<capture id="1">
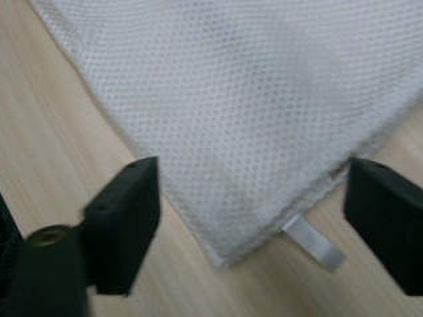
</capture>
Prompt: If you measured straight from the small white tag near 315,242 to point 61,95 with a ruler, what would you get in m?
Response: 0.166 m.

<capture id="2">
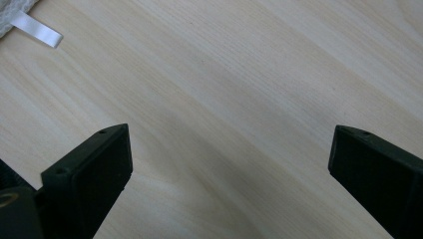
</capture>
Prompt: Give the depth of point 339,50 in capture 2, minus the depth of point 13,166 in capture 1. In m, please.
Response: -0.027 m.

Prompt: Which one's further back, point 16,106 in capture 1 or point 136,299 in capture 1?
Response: Point 16,106 in capture 1.

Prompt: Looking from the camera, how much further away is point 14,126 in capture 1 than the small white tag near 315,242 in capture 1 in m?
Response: 0.043 m.

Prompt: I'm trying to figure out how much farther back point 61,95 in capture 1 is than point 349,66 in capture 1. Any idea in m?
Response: 0.030 m.

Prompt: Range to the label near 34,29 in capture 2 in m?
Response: 0.149 m.

